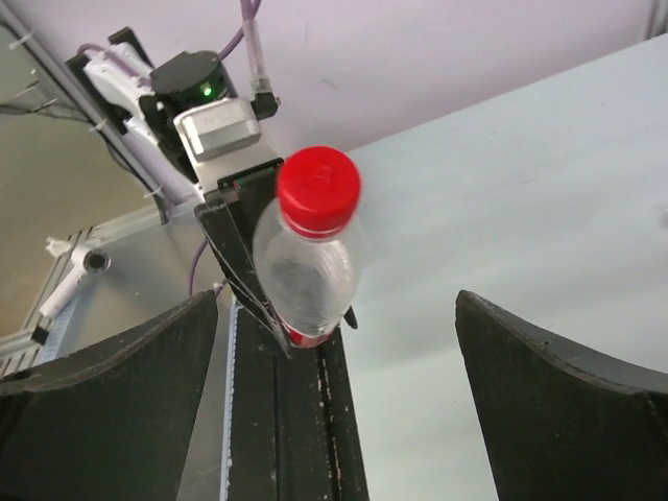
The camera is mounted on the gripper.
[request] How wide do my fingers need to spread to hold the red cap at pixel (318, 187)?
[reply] Something like 3.1cm.
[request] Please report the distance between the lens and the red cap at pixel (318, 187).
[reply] 15.4cm, roughly.
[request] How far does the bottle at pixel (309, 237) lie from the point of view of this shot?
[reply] Depth: 17.1cm.
